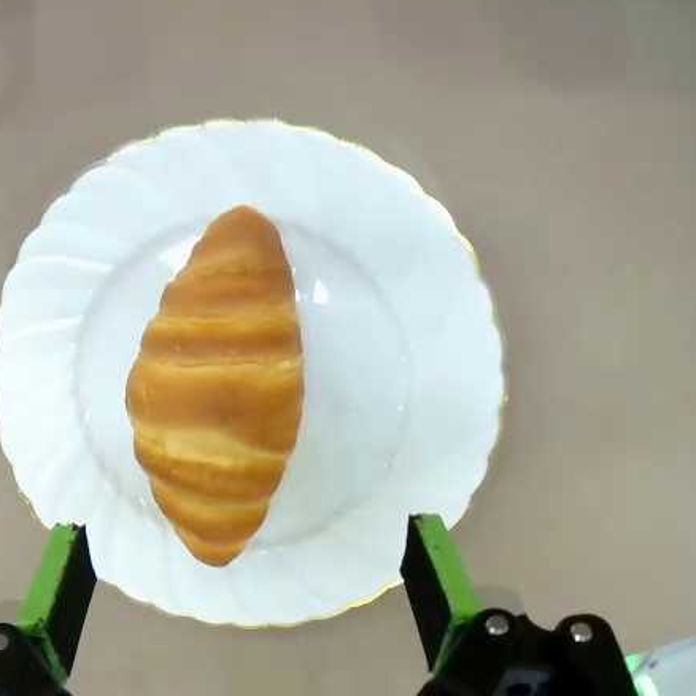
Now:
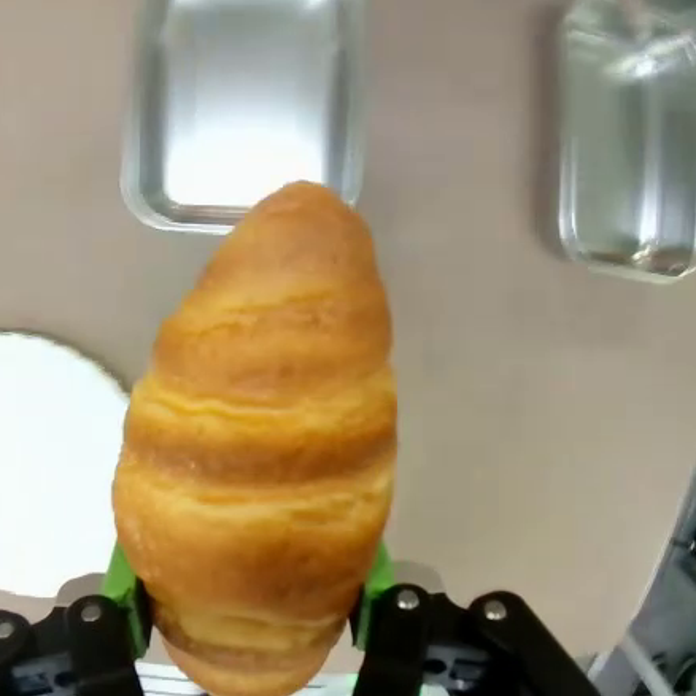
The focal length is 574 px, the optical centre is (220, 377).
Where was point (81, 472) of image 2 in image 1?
[357, 364]
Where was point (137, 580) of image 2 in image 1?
on the gripper
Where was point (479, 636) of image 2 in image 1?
on the gripper
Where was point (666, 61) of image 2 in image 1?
out of view
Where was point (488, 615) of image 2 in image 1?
on the gripper
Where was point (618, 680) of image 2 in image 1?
out of view
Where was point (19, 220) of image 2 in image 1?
out of view
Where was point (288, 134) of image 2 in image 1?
out of view
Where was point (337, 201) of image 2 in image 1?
moved
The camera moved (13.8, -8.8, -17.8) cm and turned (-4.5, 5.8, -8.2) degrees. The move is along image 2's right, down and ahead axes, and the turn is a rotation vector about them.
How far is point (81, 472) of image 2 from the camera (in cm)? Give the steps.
In image 1: (357, 364)
Lens distortion: small
Corrected for the turn = (357, 364) rotated by (4.5, -5.8, 8.2) degrees = (301, 335)
Disparity in x = 301 − 81 = 220 px
Pixels from centre = 301 − 220 = 81 px
Depth = (focal length × move right − pixels from centre × move ahead) ÷ disparity = (574 × 13.8 − 81 × (-17.8)) ÷ 220 = (7921.2 − (-1441.8)) ÷ 220 = 9363 ÷ 220 = 42.6 cm
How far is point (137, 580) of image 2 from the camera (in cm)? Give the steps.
In image 1: it moves with the camera, so can't triangulate
Depth by eye ≈ 11.3 cm
